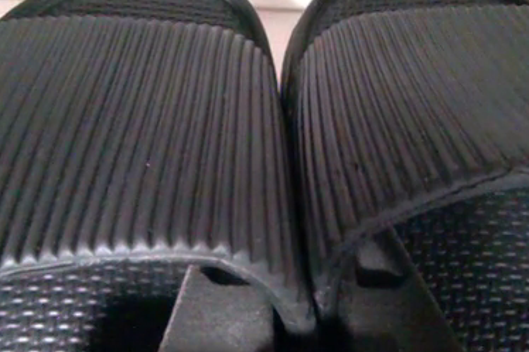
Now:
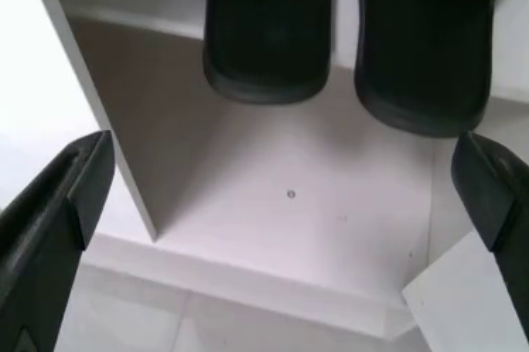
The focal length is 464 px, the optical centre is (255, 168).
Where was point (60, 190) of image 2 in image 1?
on the gripper
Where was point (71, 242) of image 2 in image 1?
on the gripper
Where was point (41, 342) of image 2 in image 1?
on the gripper
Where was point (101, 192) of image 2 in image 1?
on the gripper
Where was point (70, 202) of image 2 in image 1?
on the gripper
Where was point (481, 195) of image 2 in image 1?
on the gripper
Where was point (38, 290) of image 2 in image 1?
on the gripper
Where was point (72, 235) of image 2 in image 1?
on the gripper
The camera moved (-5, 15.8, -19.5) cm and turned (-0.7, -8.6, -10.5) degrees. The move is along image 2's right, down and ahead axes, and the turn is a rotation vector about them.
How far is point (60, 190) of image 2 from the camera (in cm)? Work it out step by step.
Same point in image 1: it moves with the camera, so can't triangulate
Estimated depth ~ 9.7 cm
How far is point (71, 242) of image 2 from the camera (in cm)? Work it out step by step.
Same point in image 1: it moves with the camera, so can't triangulate
Estimated depth ~ 10.0 cm
